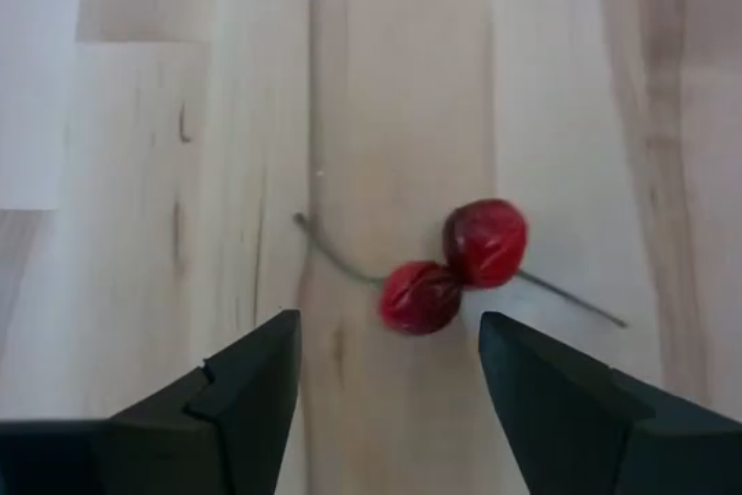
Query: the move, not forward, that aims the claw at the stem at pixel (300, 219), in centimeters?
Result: Left by 2.5 cm, up by 2.0 cm
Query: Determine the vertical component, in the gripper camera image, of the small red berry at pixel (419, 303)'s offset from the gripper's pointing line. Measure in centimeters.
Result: Up by 0.5 cm
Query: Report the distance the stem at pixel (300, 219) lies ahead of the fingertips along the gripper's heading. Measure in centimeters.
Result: 2.9 cm
